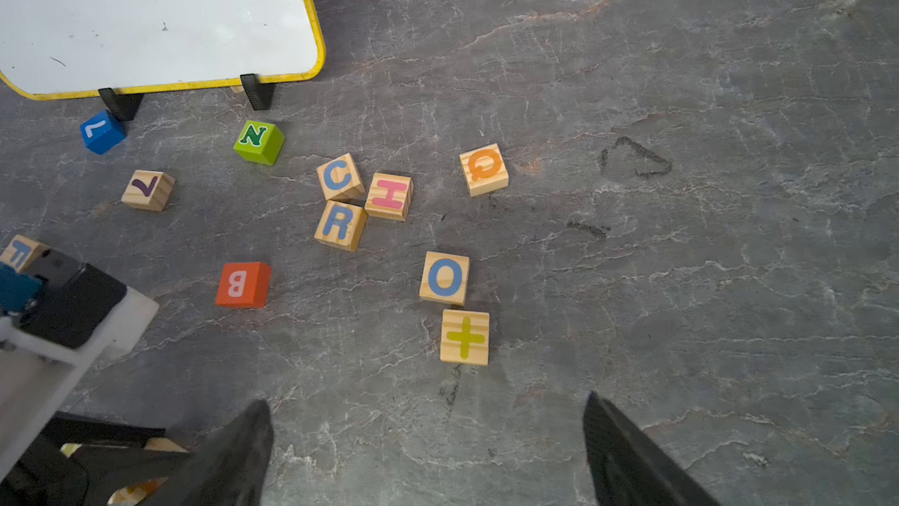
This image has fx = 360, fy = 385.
A straight line from the orange block @ [246, 278] to the blue block @ [102, 132] would be 0.225 meters long.
In reality, the green block @ [260, 141] is 0.034 meters wide.
The distance between the lens and the orange block @ [246, 278] is 0.263 meters.
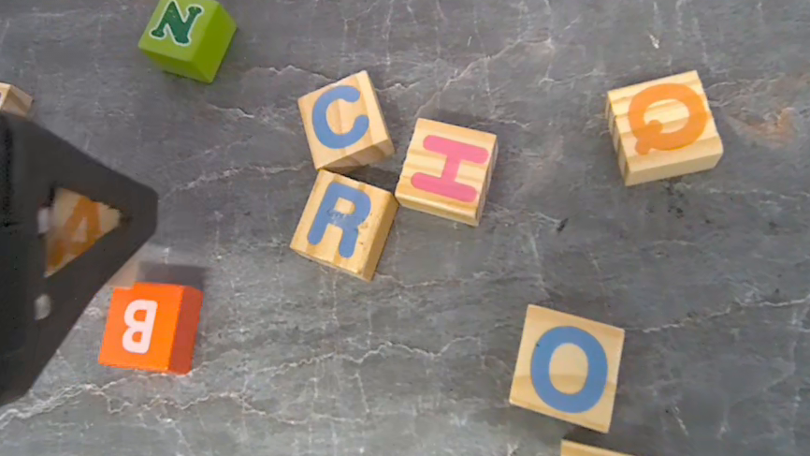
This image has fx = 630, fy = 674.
A straight line from the green block @ [185, 41] to the orange block @ [154, 314] would be 0.106 meters long.
The distance between the lens and the orange block @ [154, 314] is 0.231 meters.
